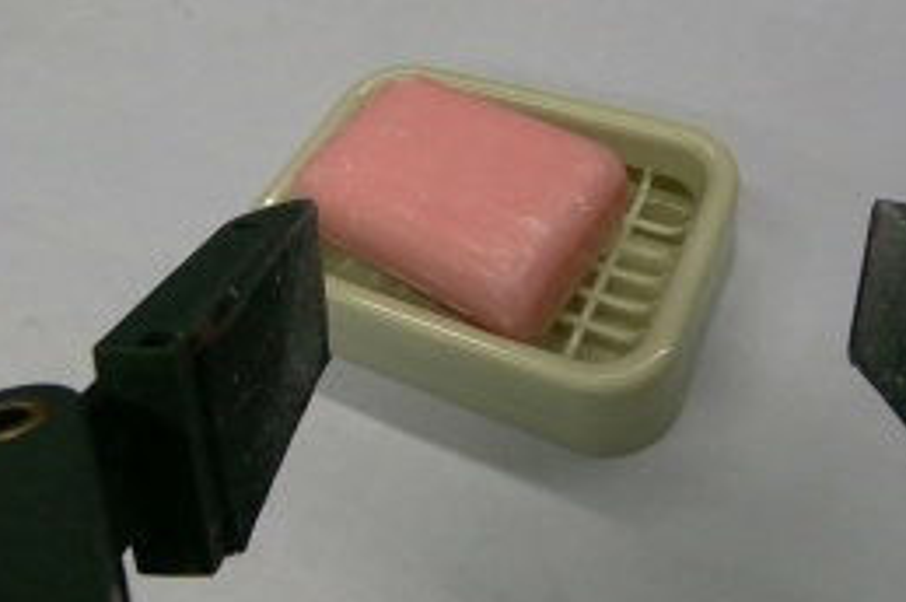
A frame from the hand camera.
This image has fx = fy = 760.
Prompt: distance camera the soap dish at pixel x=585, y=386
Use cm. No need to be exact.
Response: about 17cm

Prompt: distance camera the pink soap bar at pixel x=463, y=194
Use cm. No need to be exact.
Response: about 19cm

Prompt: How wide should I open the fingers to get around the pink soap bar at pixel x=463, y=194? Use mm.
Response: about 52mm

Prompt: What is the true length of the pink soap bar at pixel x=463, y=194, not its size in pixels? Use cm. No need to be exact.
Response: about 8cm

